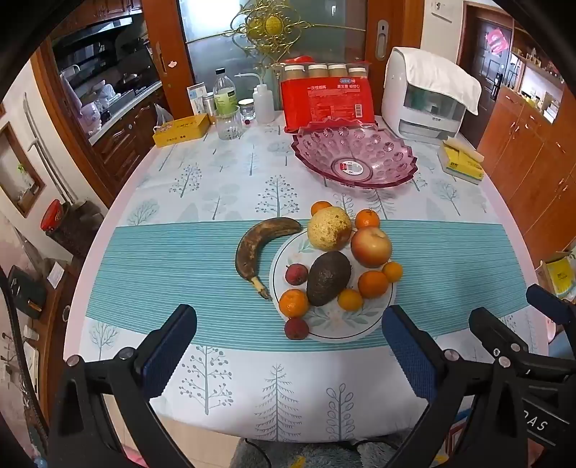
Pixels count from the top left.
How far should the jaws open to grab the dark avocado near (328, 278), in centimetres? 5.6 centimeters
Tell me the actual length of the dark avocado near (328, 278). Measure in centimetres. 7.9 centimeters
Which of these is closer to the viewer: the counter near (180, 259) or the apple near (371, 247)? the apple
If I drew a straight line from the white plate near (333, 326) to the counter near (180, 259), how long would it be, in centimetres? 28.5 centimeters
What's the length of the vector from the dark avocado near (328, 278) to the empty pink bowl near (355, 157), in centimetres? 35.9 centimeters
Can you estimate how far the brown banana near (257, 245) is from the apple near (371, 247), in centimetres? 17.6 centimeters
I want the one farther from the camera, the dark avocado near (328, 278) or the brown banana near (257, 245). the brown banana
